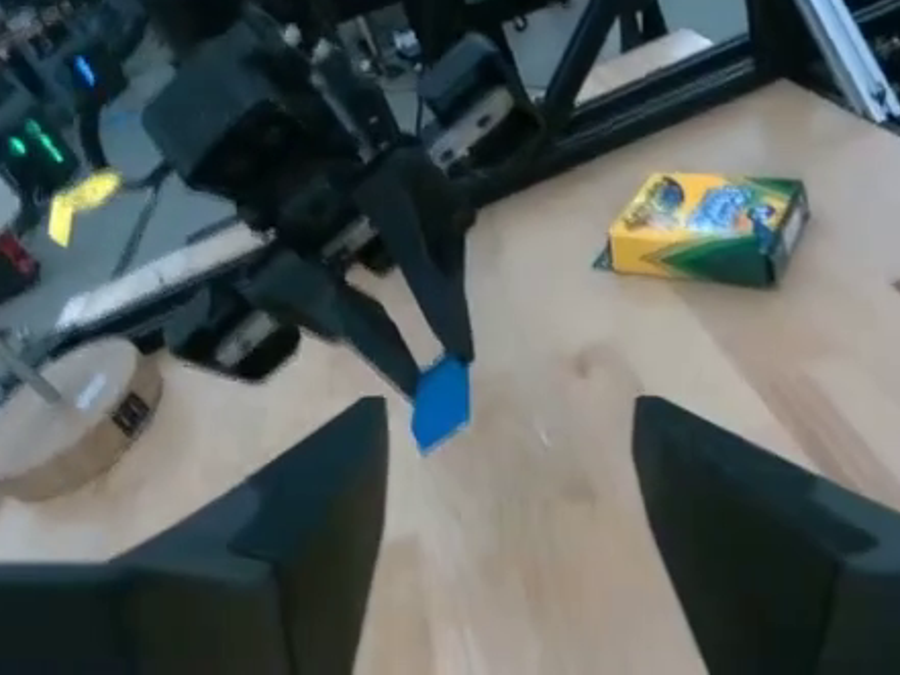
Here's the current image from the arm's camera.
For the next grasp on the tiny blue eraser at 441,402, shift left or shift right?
Left
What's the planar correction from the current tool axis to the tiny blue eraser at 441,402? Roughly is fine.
1 inch left, 2 inches down
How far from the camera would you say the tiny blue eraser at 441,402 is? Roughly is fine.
Around 9 inches
